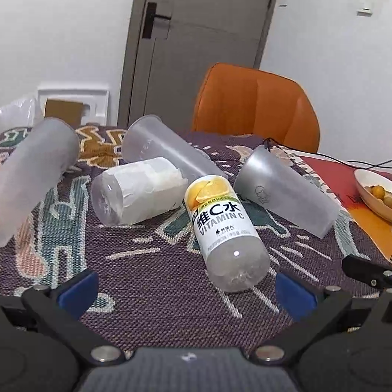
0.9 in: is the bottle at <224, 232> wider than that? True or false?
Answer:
True
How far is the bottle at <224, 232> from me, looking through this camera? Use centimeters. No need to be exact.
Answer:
Approximately 26 cm
